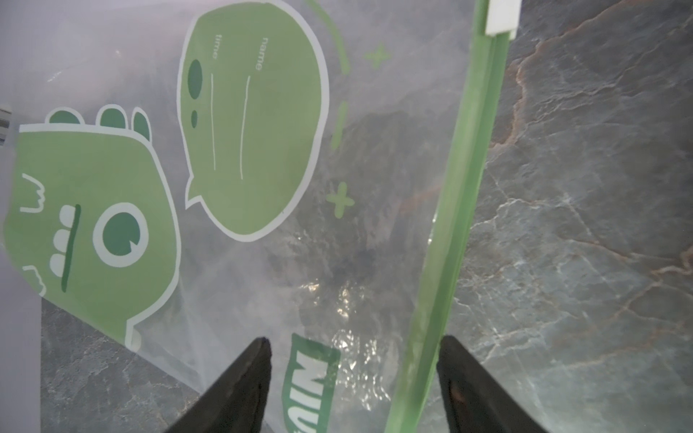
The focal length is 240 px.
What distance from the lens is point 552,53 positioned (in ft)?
0.452

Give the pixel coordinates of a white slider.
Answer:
[501, 16]

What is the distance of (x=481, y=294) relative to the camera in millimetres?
137

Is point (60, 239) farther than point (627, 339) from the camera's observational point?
Yes

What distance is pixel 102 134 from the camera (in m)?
0.185

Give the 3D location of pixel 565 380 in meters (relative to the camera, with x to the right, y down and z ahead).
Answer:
(0.109, 0.079, 0.122)

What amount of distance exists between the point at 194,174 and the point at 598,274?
248 mm

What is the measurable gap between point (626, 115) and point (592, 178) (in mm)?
34

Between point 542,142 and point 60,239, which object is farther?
point 60,239

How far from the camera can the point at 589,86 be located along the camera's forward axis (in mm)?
131

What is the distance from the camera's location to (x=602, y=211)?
0.406 ft

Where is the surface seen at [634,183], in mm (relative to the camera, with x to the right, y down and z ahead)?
(142, -14, 121)

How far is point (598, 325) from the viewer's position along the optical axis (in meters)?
0.120

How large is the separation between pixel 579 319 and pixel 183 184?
0.252 metres

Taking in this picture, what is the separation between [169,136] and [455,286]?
8.57 inches

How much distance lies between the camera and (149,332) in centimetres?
18.6

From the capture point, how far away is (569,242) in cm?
12.7
